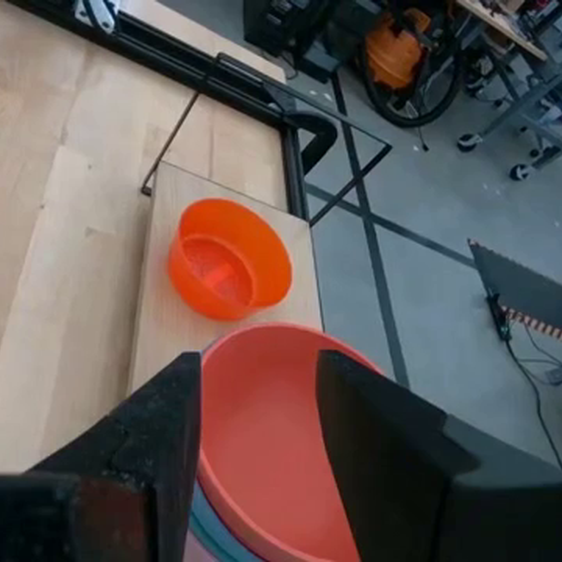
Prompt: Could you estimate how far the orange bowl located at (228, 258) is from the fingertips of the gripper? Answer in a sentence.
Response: The orange bowl located at (228, 258) is located 0.394 m from the end effector's fingertips.

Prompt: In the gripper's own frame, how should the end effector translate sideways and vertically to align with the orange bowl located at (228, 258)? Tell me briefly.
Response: Move 0.009 m right and 0.095 m down.

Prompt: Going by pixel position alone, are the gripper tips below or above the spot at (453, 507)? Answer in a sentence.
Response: In the frame, the gripper tips are above the spot at (453, 507).

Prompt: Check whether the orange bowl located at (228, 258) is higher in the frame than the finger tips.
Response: Yes.

